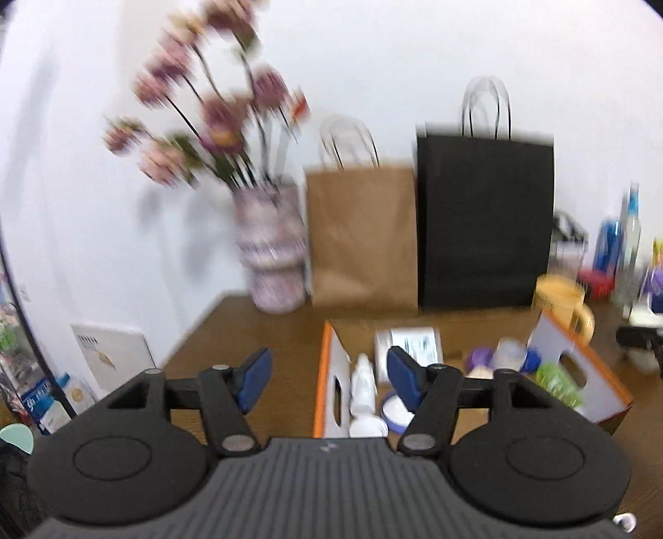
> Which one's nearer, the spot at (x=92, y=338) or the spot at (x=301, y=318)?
the spot at (x=301, y=318)
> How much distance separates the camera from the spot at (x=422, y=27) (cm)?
45.2cm
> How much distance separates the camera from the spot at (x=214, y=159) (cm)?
49.3cm
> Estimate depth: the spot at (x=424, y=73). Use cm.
49.5cm
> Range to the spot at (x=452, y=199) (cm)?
48.7cm
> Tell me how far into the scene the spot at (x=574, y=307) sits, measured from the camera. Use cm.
38.2cm
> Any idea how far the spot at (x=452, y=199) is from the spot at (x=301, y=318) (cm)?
34.7cm
